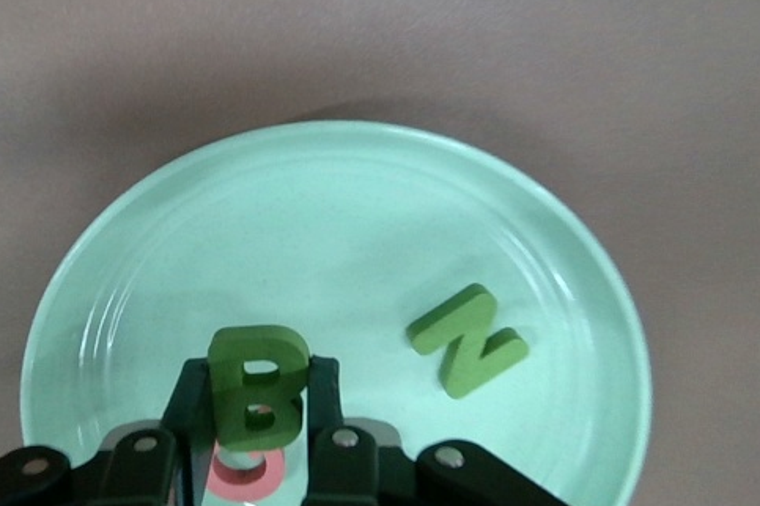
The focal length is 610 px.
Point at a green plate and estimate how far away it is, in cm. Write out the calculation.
Location: (329, 230)
Endpoints: (57, 272), (644, 344)
Size in pixels = √((644 − 57)² + (344 − 272)²) = 591 px
Actual size ≈ 17.6 cm
Depth = focal length × actual size / size in pixels = 610 × 17.6 / 591 = 18.2 cm
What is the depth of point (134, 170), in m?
0.20
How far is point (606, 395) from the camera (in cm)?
19.6
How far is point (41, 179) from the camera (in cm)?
20.2
